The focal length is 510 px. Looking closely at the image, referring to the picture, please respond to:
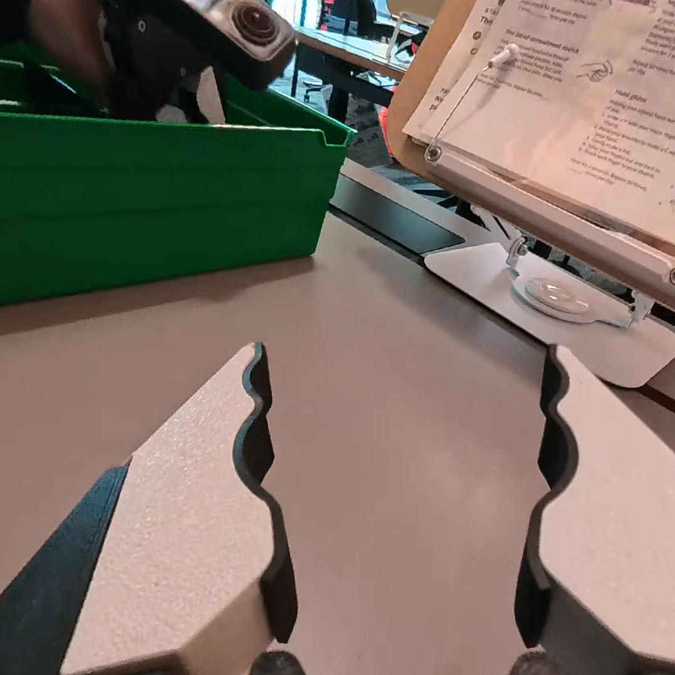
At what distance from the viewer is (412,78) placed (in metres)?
0.420

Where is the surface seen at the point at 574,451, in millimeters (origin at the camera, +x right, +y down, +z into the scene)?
(43, 21, 85)

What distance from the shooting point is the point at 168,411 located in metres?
0.262

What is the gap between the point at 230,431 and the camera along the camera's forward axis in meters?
0.099

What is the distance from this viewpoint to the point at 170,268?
36.2 cm

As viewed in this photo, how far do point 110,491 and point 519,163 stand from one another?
337 millimetres

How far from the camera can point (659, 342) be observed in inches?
17.08

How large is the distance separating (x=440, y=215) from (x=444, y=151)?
0.251 meters

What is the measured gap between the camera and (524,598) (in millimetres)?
70

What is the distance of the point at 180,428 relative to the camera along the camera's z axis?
0.101 meters

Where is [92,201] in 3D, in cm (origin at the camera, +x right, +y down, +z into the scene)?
(-12.7, -7.1, 30.2)

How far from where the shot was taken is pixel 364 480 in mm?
243

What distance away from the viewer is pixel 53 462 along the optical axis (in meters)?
0.225

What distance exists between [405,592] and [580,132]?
1.013 ft

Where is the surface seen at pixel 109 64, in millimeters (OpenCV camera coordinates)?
(-132, -161, 346)

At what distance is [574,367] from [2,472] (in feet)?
0.721
